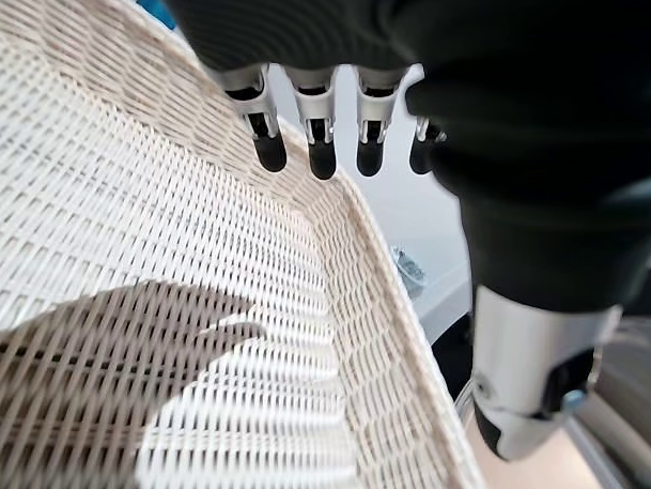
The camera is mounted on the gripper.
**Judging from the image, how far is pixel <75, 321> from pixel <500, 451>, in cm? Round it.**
21 cm.

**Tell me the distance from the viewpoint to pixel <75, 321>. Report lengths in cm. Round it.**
18 cm.

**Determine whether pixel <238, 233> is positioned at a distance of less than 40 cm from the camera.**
Yes.

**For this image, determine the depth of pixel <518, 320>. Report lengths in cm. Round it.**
6 cm.

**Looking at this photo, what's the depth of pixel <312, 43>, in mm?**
72 mm.

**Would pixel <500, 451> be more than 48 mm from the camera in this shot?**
Yes.

